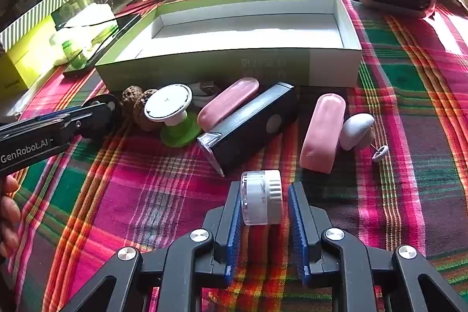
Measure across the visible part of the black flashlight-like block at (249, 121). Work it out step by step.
Physical span ≈ 2.7 cm
Edges: (240, 108), (265, 144)
Apparent span = √((265 - 240)² + (144 - 108)²) = 44 px
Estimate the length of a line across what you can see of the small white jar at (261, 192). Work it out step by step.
Physical span ≈ 2.6 cm
Edges: (260, 170), (263, 225)
Apparent span = √((263 - 260)² + (225 - 170)²) = 55 px
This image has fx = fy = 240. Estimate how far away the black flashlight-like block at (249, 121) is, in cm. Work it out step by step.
Distance from the camera = focal length × physical span / apparent span = 240 × 2.7 / 44 = 14.7 cm
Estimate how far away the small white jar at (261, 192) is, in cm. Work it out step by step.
Distance from the camera = focal length × physical span / apparent span = 240 × 2.6 / 55 = 11.3 cm
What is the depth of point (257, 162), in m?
0.147
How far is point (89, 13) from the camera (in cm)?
32.4
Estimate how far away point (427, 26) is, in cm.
25.2
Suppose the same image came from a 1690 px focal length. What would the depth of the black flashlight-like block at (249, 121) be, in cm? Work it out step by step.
Distance from the camera = focal length × physical span / apparent span = 1690 × 2.7 / 44 = 103.7 cm
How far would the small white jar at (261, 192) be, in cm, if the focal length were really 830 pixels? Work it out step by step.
Distance from the camera = focal length × physical span / apparent span = 830 × 2.6 / 55 = 39.2 cm
